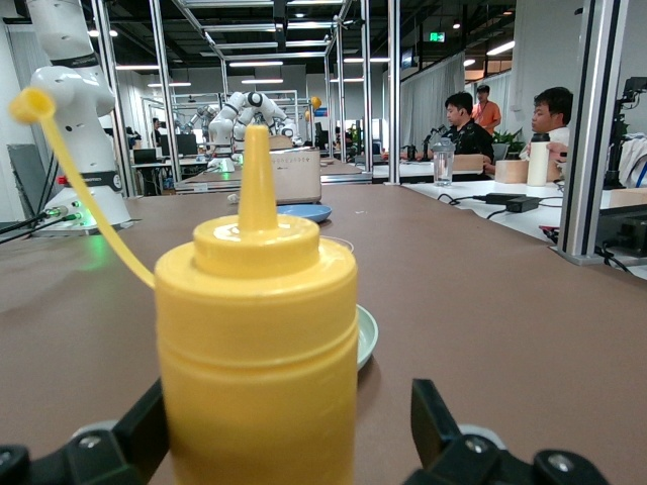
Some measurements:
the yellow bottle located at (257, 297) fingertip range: 0.086 meters
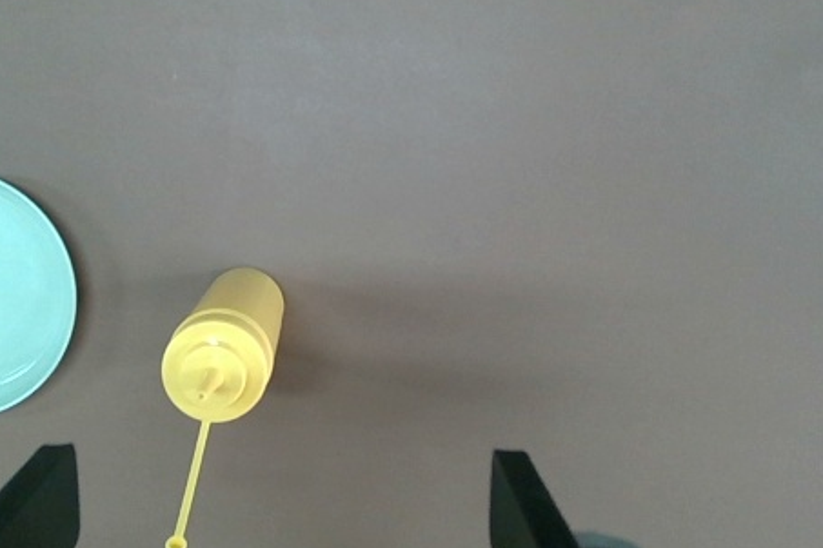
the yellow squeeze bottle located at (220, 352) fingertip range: 0.232 meters
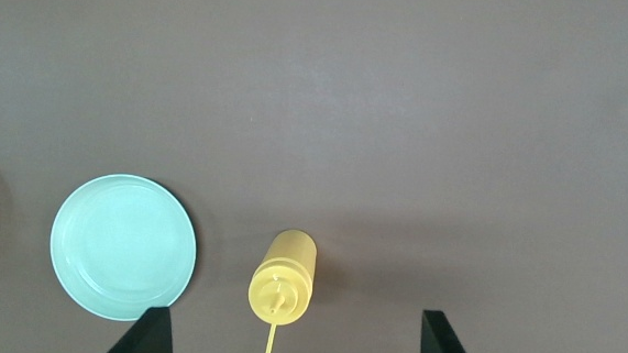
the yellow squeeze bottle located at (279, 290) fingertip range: 0.254 meters
